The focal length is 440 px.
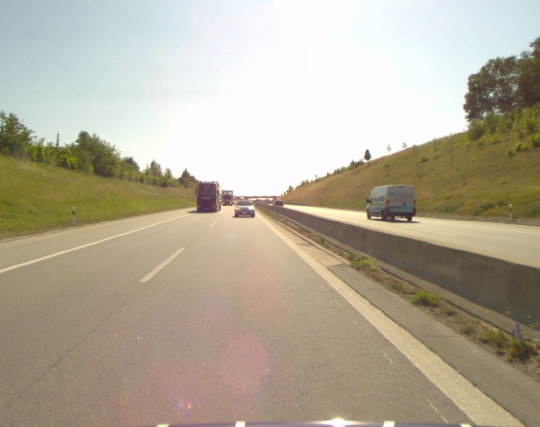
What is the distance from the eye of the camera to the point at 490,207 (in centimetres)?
3538

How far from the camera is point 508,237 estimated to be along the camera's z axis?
1823cm

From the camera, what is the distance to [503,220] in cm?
2942

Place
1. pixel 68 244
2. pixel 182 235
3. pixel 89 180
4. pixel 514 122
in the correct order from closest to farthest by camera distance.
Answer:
pixel 68 244
pixel 182 235
pixel 89 180
pixel 514 122

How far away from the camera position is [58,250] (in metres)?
14.9

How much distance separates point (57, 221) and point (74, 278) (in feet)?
60.7

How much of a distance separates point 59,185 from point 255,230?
21.8 meters

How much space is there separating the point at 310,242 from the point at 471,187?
111 ft

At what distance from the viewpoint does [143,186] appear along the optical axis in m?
72.0

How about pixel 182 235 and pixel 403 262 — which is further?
pixel 182 235

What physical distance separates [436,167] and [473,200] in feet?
105

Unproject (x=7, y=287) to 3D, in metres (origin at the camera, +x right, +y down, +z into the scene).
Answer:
(-5.39, 1.50, 8.63)

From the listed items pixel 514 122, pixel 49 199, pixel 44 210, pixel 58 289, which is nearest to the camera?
pixel 58 289

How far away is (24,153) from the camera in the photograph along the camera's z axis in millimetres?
40902

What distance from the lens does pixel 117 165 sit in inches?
2665

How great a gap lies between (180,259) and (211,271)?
2.28m

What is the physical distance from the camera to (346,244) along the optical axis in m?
13.3

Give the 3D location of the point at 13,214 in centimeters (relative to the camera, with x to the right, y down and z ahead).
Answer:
(-1432, 5, 2337)

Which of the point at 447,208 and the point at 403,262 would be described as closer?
the point at 403,262

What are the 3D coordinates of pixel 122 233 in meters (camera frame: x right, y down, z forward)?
(-7.36, 0.99, 21.23)

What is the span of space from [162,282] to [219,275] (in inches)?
49.2

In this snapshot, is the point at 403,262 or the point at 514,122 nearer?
the point at 403,262

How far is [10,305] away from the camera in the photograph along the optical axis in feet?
23.3
